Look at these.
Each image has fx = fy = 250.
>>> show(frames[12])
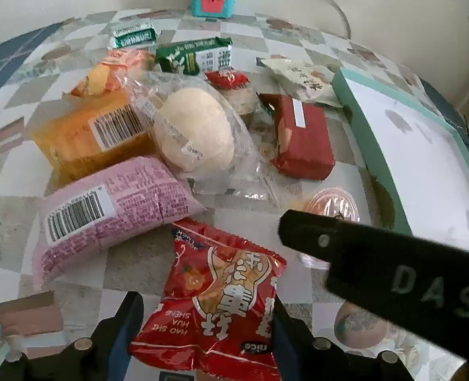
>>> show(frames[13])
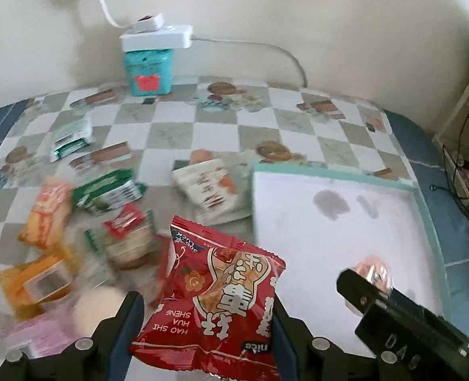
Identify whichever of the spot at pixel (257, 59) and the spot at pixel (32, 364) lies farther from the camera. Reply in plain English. I think the spot at pixel (257, 59).
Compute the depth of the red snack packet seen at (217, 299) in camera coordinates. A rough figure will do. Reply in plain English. Close to 10 cm.
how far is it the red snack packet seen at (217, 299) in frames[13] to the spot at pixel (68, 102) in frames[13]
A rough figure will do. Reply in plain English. They're about 49 cm apart.
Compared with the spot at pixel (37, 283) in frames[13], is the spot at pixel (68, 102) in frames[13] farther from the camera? yes
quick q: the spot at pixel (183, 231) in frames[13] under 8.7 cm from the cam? no
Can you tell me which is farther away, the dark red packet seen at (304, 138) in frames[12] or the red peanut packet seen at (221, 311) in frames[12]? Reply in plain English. The dark red packet is further away.
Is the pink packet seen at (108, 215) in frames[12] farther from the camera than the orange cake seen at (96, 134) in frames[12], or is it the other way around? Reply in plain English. That's the orange cake.
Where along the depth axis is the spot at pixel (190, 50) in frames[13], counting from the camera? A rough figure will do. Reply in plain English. Roughly 42 cm.
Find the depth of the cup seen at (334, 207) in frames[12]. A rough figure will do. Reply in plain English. The depth is 13 cm.
